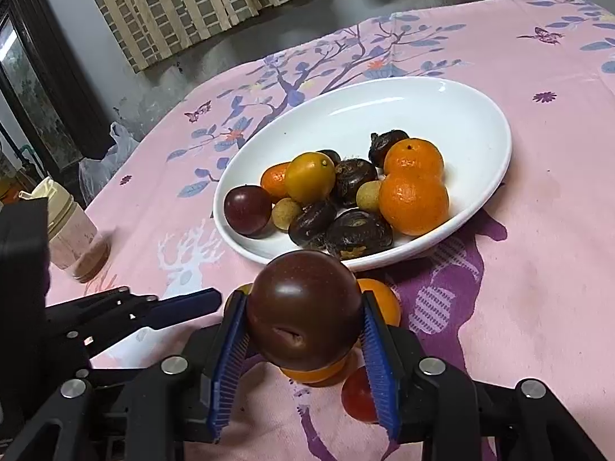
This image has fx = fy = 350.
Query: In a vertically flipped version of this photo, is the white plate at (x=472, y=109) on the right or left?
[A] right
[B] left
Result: [A]
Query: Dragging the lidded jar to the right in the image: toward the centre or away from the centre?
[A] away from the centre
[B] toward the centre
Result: [B]
